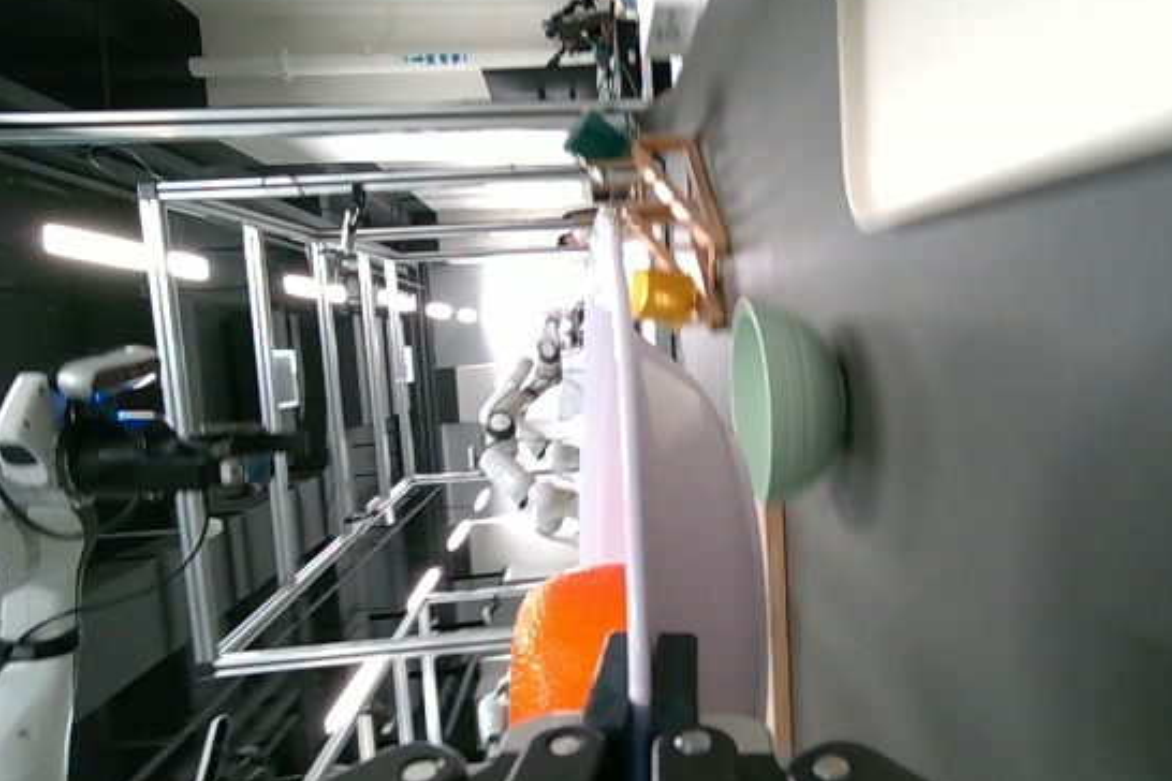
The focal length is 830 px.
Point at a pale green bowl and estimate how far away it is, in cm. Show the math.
Position in the image: (784, 374)
Endpoints: (788, 314), (788, 494)
Apparent size = 494 - 314 = 180 px
Actual size: about 11.2 cm
Distance = focal length * actual size / apparent size = 830 * 11.2 / 180 = 51.6 cm
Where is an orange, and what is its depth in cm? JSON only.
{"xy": [569, 612], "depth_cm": 21.3}
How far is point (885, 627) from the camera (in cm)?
47.6
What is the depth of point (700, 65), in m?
1.03
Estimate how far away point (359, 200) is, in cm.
200.4
